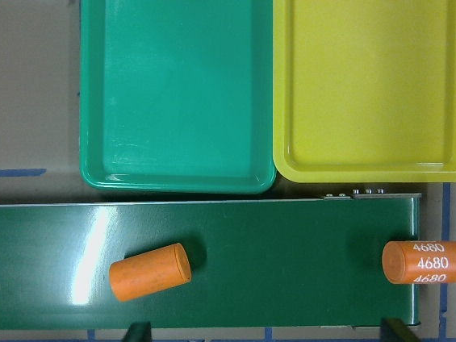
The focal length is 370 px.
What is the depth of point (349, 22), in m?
0.490
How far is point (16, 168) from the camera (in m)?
0.512
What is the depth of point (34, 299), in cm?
45.0
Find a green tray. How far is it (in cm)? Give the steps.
Position in the image: (175, 114)
Edges: (81, 96), (271, 96)
Size in the image = 271 - 81 = 190 px
Actual size: about 24.7 cm
Distance = focal length * actual size / size in the image = 370 * 24.7 / 190 = 48.1 cm
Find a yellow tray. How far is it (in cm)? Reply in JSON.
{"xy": [380, 81], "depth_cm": 49.5}
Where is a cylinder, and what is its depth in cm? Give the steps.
Position in the image: (408, 261)
Edges: (427, 241), (427, 283)
Size in the image = 283 - 241 = 42 px
Actual size: about 4.6 cm
Distance = focal length * actual size / size in the image = 370 * 4.6 / 42 = 40.5 cm
